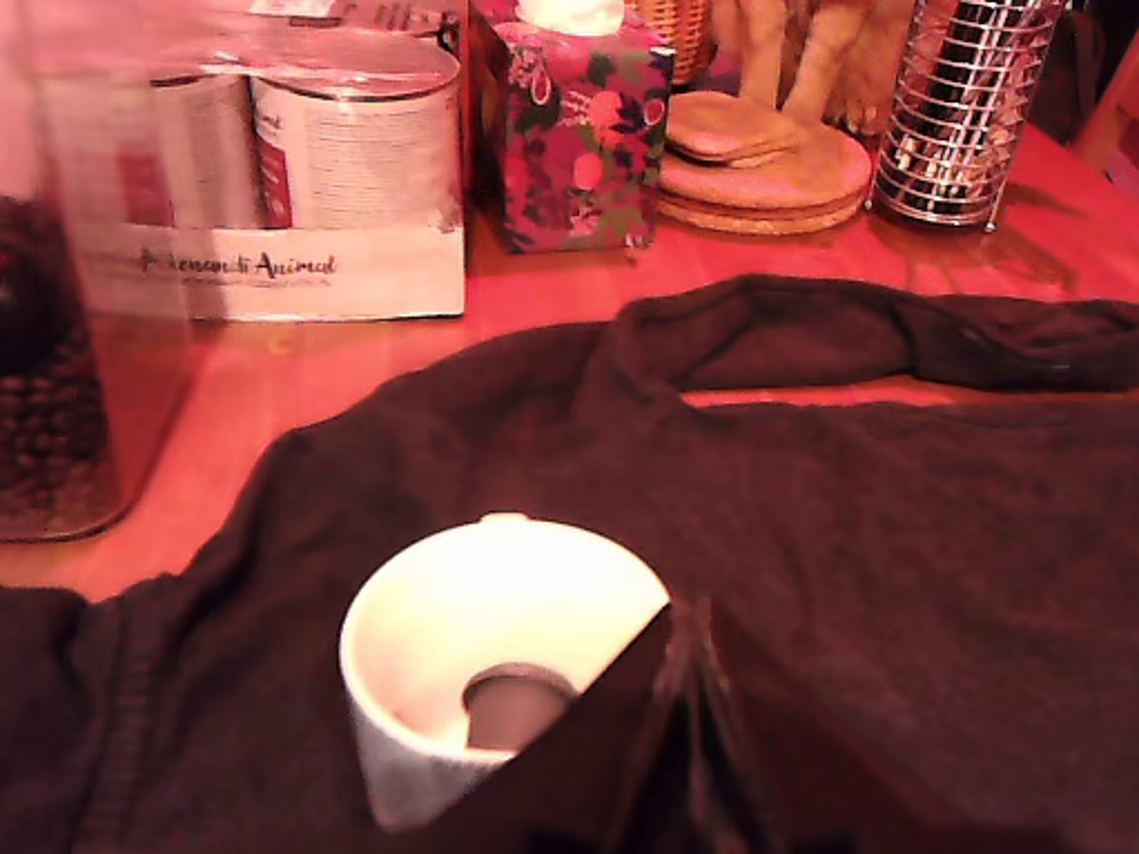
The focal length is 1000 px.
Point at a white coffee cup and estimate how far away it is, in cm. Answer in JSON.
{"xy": [504, 589], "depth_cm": 28.4}
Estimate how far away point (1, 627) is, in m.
0.279
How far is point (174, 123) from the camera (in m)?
0.456
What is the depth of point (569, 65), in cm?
54.8
